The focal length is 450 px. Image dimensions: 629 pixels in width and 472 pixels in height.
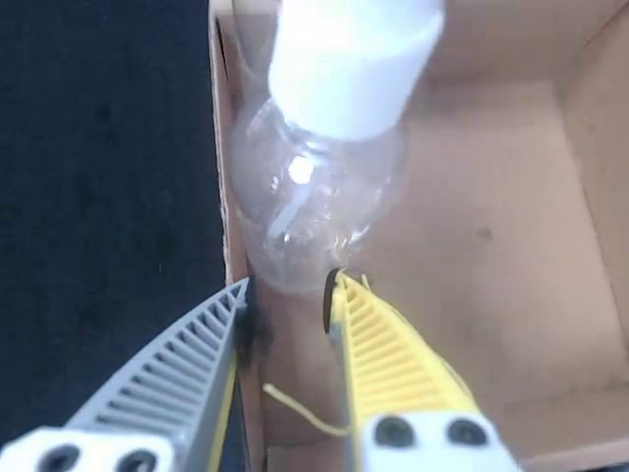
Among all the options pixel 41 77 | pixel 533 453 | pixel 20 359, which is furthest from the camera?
pixel 41 77

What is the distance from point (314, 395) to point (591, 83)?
0.564 ft

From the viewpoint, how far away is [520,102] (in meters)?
0.211

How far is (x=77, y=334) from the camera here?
0.170m

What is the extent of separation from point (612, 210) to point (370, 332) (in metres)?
0.143

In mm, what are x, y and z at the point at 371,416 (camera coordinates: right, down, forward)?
(13, 35, 84)

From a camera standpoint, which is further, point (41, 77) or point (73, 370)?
point (41, 77)

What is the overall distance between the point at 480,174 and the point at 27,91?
0.665 feet

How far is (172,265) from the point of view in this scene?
179 millimetres

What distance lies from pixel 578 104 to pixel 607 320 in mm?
94

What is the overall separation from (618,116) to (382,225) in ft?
0.333

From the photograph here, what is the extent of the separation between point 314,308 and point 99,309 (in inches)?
3.28

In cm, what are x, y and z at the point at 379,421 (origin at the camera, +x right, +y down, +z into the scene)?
(1.3, 3.3, 7.8)

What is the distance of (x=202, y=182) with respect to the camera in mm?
189

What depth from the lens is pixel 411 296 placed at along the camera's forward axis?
0.185m

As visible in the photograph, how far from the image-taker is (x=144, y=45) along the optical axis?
205 millimetres

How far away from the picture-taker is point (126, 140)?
0.629 ft

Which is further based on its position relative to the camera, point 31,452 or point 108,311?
point 108,311

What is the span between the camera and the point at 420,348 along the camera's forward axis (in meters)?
0.100

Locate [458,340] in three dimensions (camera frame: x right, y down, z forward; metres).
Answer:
(0.062, 0.044, 0.180)

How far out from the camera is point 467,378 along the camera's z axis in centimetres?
17.7

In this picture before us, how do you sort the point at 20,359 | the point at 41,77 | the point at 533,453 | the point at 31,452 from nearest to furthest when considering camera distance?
the point at 31,452 < the point at 533,453 < the point at 20,359 < the point at 41,77
